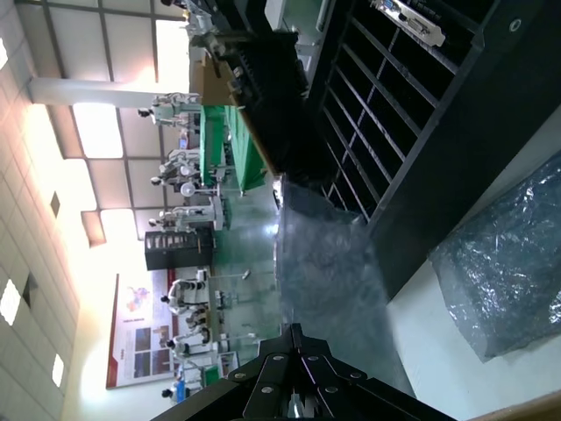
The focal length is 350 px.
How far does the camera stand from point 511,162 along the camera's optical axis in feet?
1.364

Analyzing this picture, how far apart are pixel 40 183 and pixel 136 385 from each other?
4.376 m

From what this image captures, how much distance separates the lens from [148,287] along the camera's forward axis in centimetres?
831.9

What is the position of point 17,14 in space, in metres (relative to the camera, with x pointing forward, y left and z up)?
(5.263, 4.027, 2.998)

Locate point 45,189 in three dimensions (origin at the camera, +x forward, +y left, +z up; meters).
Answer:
(6.082, 4.159, 0.339)

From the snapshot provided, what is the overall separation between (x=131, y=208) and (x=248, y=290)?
4.410 metres

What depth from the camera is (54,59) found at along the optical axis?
5.783 meters

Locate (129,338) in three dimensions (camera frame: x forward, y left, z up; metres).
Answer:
(7.537, 3.283, -2.850)

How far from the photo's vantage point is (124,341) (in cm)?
746.7

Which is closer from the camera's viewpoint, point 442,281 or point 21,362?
point 442,281

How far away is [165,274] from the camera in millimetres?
8624

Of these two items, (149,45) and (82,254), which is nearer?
(149,45)

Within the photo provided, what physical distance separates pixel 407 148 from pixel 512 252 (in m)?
0.174

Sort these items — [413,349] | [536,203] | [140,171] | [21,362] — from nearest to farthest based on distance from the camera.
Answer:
1. [536,203]
2. [413,349]
3. [21,362]
4. [140,171]

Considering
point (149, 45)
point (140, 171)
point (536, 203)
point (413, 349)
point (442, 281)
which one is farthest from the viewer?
point (140, 171)

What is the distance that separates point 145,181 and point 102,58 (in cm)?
270.1

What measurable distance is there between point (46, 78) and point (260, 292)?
5.087 m

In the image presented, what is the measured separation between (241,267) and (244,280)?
264 millimetres

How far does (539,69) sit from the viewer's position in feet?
1.059

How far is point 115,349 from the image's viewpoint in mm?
7328

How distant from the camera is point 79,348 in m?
7.148

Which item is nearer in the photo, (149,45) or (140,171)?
(149,45)

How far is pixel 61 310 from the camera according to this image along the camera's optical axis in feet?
21.680
